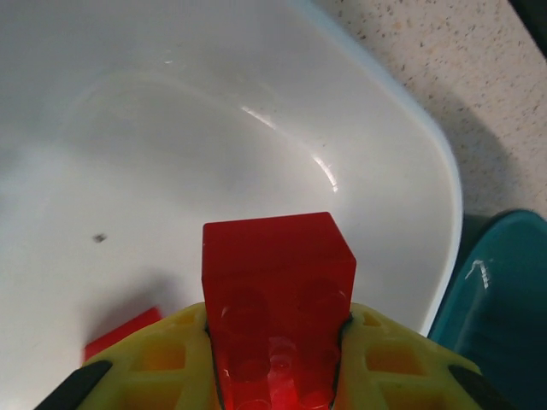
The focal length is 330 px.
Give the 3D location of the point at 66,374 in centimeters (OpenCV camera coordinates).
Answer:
(-8.1, 6.7, 12.9)

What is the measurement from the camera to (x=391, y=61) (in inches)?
7.27

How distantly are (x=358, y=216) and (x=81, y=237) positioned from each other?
0.120m

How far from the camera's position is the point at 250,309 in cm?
6.7

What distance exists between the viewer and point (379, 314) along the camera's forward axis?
0.081m

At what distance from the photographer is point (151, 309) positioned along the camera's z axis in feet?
0.461

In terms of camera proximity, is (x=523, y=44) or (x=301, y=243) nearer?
(x=301, y=243)

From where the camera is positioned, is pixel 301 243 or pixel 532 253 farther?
pixel 532 253

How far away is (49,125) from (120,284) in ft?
0.212

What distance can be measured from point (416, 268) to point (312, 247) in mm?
88

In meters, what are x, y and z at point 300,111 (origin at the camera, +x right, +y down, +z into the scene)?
(0.012, -0.040, 0.143)

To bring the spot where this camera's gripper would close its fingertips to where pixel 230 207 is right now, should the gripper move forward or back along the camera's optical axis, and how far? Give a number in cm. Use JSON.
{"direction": "forward", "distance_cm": 5.8}

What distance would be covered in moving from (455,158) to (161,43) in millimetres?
199

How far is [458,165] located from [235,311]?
21.9 centimetres

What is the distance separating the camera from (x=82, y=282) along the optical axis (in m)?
0.127

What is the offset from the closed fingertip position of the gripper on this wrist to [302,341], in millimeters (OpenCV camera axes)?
(5, -4, -20)

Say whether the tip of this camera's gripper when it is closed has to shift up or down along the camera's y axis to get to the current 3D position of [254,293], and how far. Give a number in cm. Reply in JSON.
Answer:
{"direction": "up", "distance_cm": 1.7}

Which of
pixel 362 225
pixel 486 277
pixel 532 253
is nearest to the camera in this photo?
pixel 362 225

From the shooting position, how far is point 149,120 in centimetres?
12.8

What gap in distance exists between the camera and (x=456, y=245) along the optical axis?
133 millimetres

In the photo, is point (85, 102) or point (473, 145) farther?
point (473, 145)

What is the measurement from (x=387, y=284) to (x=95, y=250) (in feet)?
0.402

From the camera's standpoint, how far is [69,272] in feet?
0.407

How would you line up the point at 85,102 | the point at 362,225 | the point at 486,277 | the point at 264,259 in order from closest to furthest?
the point at 264,259
the point at 85,102
the point at 362,225
the point at 486,277

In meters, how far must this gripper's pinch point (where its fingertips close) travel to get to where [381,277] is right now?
0.075

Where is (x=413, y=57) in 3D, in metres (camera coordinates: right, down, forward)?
(0.081, -0.085, 0.192)

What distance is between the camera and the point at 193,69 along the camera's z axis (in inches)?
5.06
